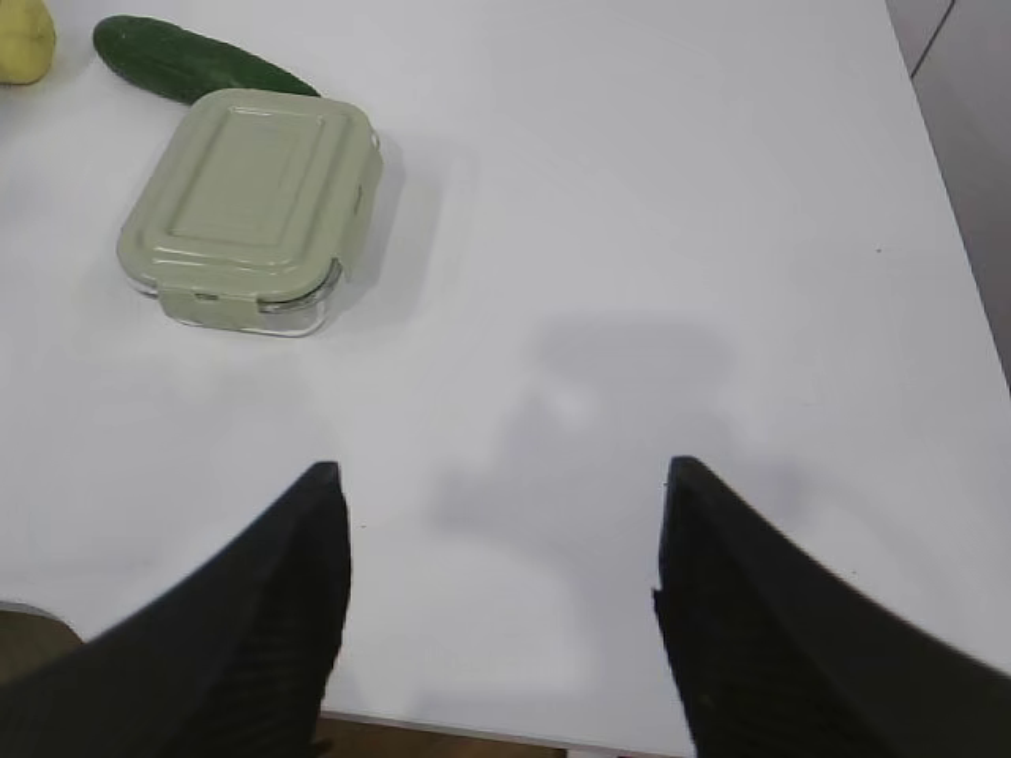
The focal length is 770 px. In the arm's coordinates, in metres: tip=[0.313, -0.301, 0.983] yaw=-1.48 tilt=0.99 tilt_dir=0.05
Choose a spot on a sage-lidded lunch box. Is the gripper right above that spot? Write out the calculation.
Sage-lidded lunch box: pixel (247, 225)
Going straight down, the gripper lands at: (457, 714)
Error right in the picture ≈ -0.106 m
Error up in the picture ≈ 0.207 m
Picture right, in the arm's axes = (cos(yaw), sin(yaw)) = (cos(-1.48), sin(-1.48)) = (0.091, -0.996)
Picture up, in the arm's axes = (-sin(yaw), cos(yaw)) = (0.996, 0.091)
Move = error right × picture right + error up × picture up = -0.106 × (0.091, -0.996) + 0.207 × (0.996, 0.091) = (0.197, 0.124) m
Target = tip + move = (0.313, -0.301) + (0.197, 0.124) = (0.510, -0.177) m
Length of the move = √(0.197² + 0.124²) = 0.233 m
Lined up (within 0.02 m)? 0.233 ≥ 0.02, so no
